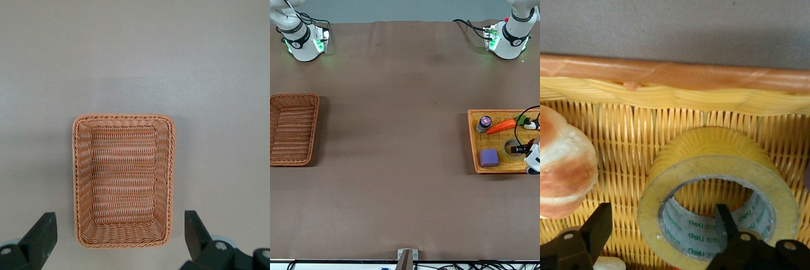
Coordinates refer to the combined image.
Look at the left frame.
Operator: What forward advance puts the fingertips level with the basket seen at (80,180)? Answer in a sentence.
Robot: The forward offset of the basket seen at (80,180) from the gripper's fingertips along the gripper's pointing direction is 14.4 in.
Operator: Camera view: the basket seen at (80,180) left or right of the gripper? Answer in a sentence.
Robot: The lateral correction needed for the basket seen at (80,180) is to the left.
